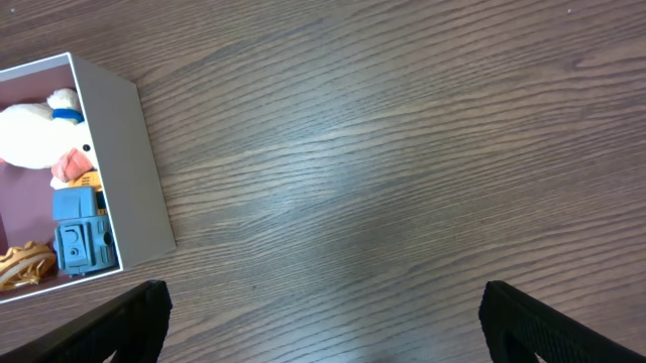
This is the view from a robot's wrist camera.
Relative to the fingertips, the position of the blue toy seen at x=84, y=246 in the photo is higher.
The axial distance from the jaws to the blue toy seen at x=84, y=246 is 7 inches.
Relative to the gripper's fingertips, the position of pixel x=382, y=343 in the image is lower.
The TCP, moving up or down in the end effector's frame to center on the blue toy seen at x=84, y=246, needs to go 4 inches down.
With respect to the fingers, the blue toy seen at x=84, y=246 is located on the left.
